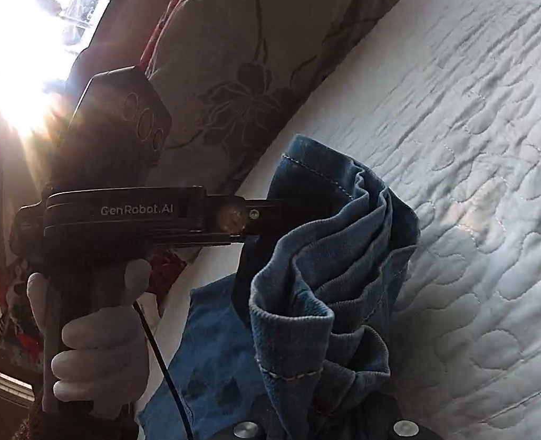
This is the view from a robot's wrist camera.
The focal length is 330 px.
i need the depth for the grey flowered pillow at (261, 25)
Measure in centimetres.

About 40.1 centimetres from the camera.

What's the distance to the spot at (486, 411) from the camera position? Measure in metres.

0.096 metres or so.

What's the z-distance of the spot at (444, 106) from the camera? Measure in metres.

0.198 metres from the camera.

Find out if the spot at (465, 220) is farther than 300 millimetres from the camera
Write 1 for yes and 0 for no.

0

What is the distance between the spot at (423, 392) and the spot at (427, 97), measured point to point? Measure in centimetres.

20.8 centimetres

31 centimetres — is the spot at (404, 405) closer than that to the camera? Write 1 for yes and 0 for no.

1

